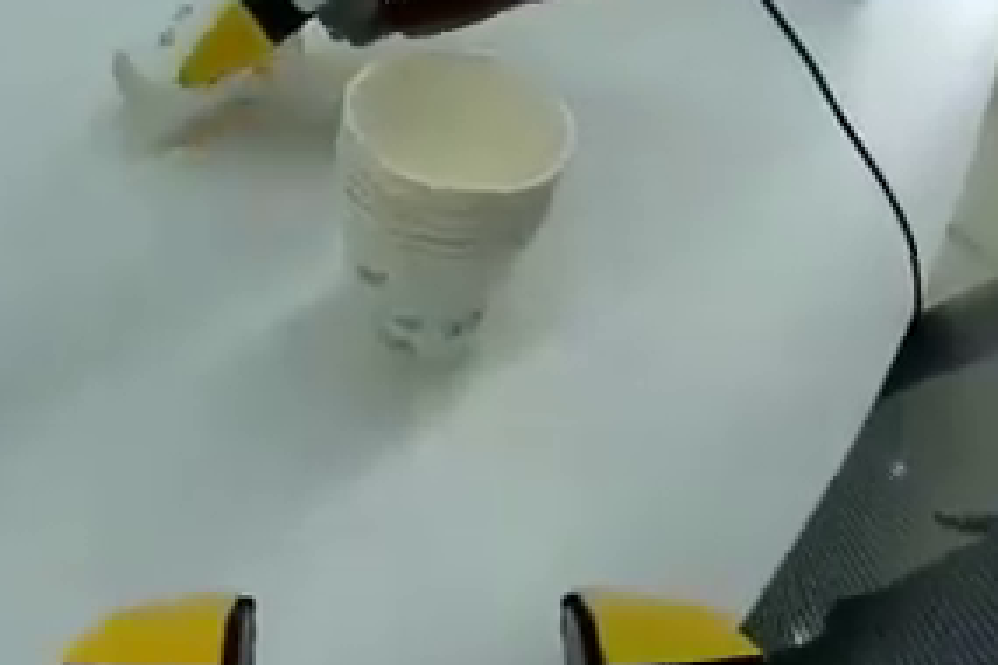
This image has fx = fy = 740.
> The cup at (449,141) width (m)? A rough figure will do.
0.07 metres or so.
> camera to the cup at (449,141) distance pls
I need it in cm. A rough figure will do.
Its depth is about 27 centimetres.
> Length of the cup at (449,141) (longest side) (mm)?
I'd say 96 millimetres.
